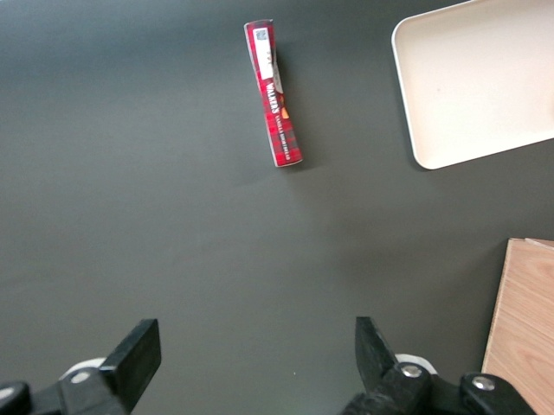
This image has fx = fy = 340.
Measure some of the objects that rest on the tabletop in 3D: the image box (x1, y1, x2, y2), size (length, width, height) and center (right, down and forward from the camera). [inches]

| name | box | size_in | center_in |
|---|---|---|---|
| red Walkers snack box | [244, 20, 302, 167] | [8.4, 1.8, 4.0] | [-0.2, -6.9, 21.7] |

